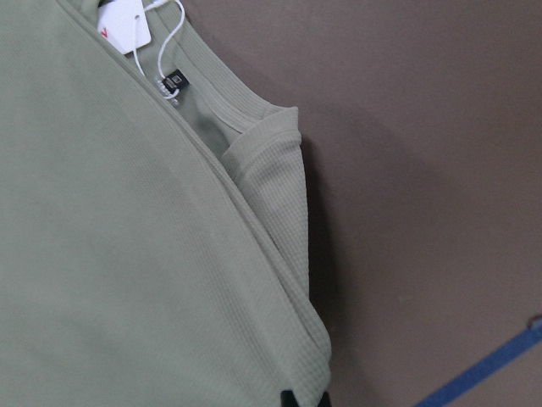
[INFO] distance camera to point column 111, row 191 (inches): 10.6
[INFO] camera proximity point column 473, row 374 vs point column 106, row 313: point column 473, row 374
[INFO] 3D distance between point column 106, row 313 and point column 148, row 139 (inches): 4.8
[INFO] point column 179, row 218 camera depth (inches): 9.3
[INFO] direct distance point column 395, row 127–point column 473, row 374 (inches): 6.0
